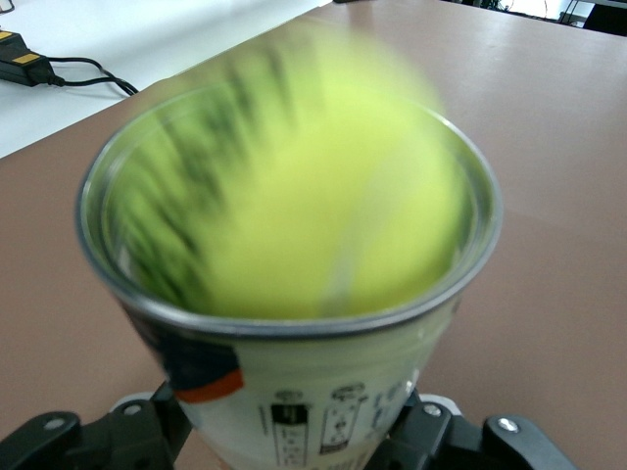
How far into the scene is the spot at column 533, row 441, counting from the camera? 10 cm
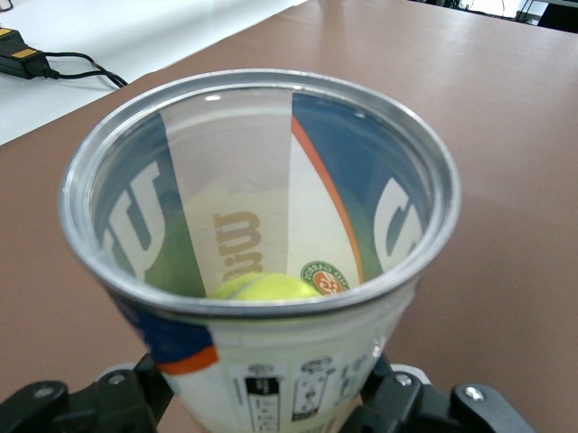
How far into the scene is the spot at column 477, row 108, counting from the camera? 55 cm
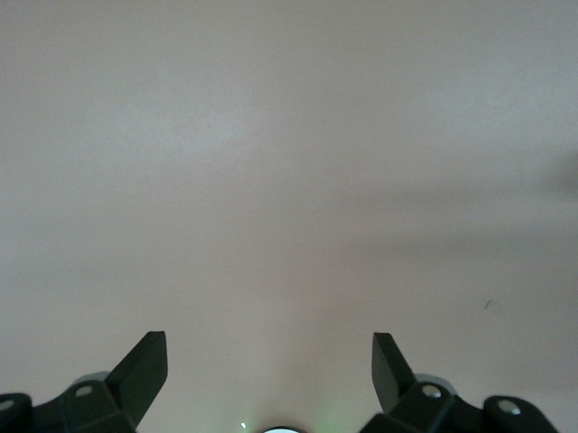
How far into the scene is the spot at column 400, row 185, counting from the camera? 59 cm
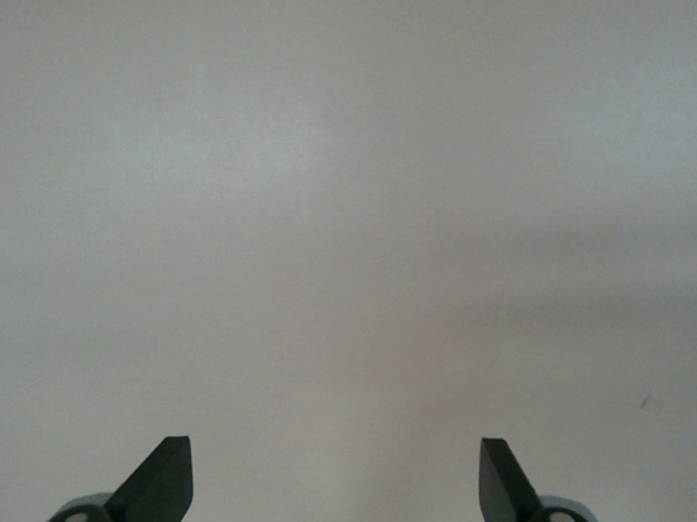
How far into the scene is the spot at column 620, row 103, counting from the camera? 56 cm
